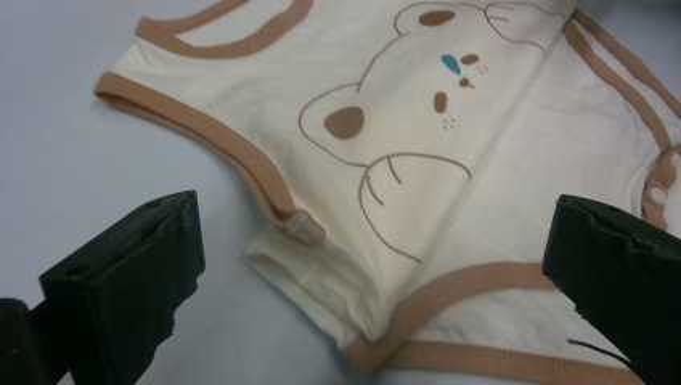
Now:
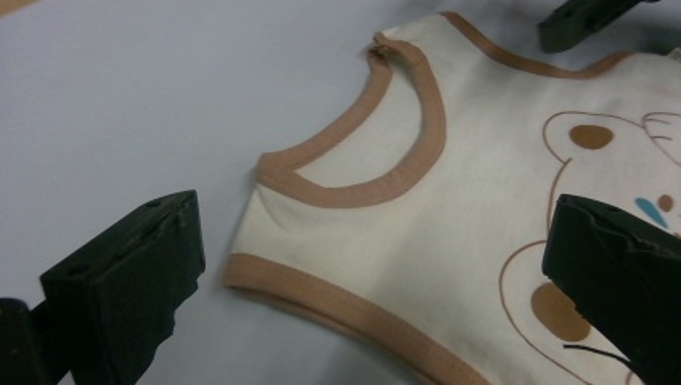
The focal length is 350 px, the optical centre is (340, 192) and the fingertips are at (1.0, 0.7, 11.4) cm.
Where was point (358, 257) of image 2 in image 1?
[204, 88]
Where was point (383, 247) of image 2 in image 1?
[225, 84]
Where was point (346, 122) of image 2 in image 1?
[225, 5]
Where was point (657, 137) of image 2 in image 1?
[492, 17]
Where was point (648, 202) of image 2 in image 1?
[452, 58]
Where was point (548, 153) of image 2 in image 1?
[392, 28]
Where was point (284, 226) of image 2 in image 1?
[151, 64]
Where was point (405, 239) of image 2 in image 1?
[245, 80]
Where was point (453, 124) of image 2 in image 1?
[318, 7]
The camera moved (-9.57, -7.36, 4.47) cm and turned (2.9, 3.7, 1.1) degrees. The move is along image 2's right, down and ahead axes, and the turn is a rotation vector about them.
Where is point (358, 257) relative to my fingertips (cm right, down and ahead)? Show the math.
In image 1: (204, 88)
Lens distortion: small
With the camera's turn undone = (204, 88) rotated by (-2.9, -3.7, -1.1) degrees = (178, 107)
Parallax in x = 178 - 358 = -180 px
Pixels from centre = 178 - 340 = -162 px
Depth = (focal length * move right - pixels from centre * move ahead) / parallax = (350 * (-9.57) - (-162) * 4.47) / (-180) = (-3349.5 - (-724.14)) / (-180) = -2625.36 / (-180) = 14.6 cm
Right of the camera = (x - centre x) * depth / focal length = (358 - 340) * 14.6 / 350 = 0.8 cm
Down from the camera = (y - centre y) * depth / focal length = (257 - 192) * 14.6 / 350 = 2.7 cm
Offset = (right, down, depth) - fingertips = (0.8, 2.7, 14.6) - (1.0, 0.7, 11.4) = (-0.2, 2.0, 3.2) cm
Is that point where the fingertips would close? no
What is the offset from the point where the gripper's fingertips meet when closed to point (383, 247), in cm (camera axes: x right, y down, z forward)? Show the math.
In image 1: (225, 84)
Lens distortion: small
With the camera's turn undone = (225, 84) rotated by (-2.9, -3.7, -1.1) degrees = (199, 103)
Parallax in x = 199 - 383 = -184 px
Pixels from centre = 199 - 340 = -141 px
Depth = (focal length * move right - pixels from centre * move ahead) / parallax = (350 * (-9.57) - (-141) * 4.47) / (-184) = (-3349.5 - (-630.27)) / (-184) = -2719.23 / (-184) = 14.8 cm
Right of the camera = (x - centre x) * depth / focal length = (383 - 340) * 14.8 / 350 = 1.8 cm
Down from the camera = (y - centre y) * depth / focal length = (247 - 192) * 14.8 / 350 = 2.3 cm
Offset = (right, down, depth) - fingertips = (1.8, 2.3, 14.8) - (1.0, 0.7, 11.4) = (0.8, 1.6, 3.4) cm
Is that point where the fingertips would close? no
